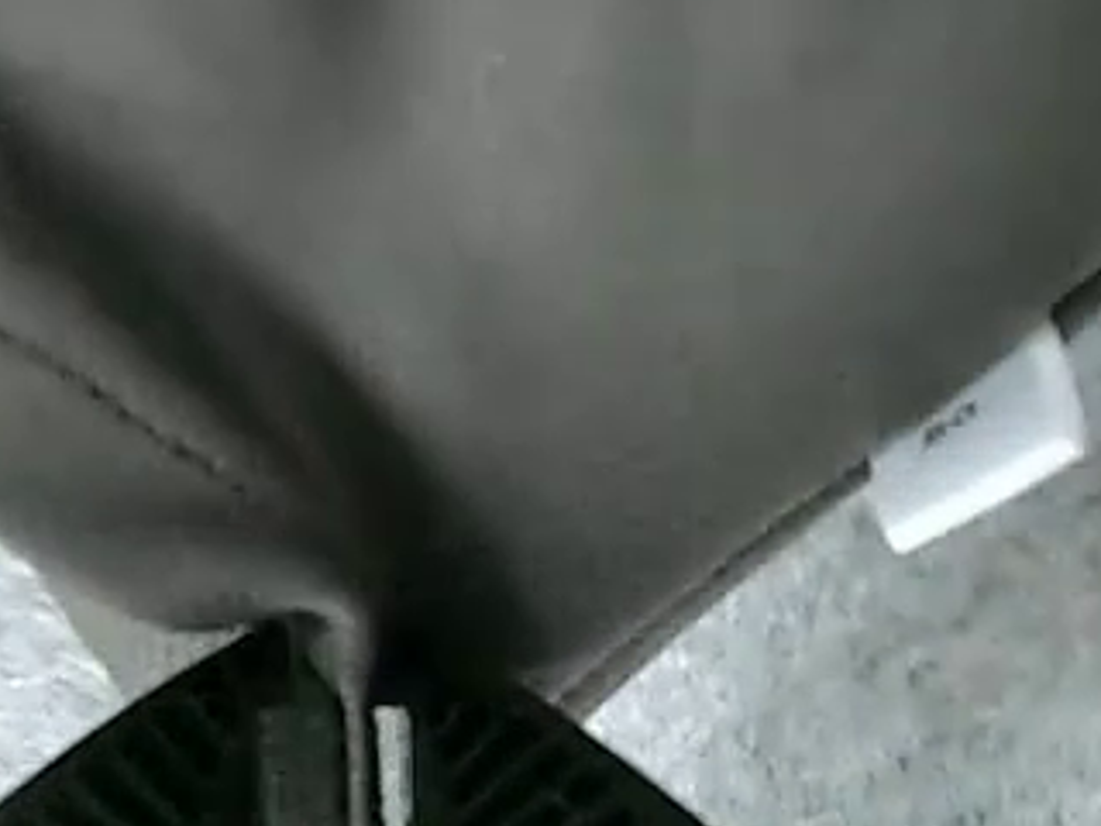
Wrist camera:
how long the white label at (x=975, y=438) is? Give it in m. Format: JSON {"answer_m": 0.026}
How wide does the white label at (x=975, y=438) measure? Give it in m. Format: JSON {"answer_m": 0.013}
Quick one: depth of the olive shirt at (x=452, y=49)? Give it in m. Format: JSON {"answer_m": 0.151}
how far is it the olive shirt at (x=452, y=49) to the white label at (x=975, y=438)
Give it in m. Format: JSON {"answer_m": 0.076}
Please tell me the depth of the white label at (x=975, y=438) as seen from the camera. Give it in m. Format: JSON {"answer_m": 0.178}
